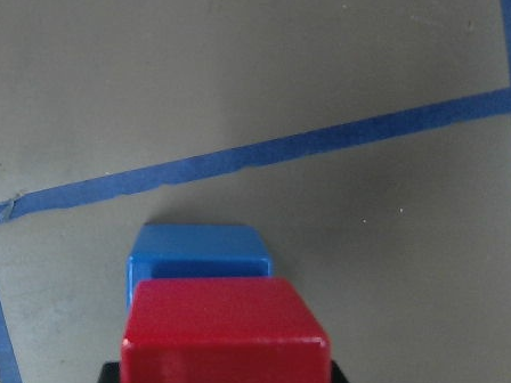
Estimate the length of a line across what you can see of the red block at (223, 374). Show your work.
Physical size ≈ 5.1 cm
Edge pixels: (121, 374), (330, 374)
Size in the image = 330 - 121 = 209 px
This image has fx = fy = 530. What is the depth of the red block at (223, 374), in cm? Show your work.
Distance = focal length * physical size / size in the image = 530 * 5.1 / 209 = 12.9 cm
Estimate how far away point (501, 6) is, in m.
0.208
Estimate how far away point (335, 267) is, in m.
0.227
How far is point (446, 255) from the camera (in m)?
0.225
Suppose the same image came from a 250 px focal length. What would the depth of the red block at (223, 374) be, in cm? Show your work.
Distance = focal length * physical size / size in the image = 250 * 5.1 / 209 = 6.1 cm
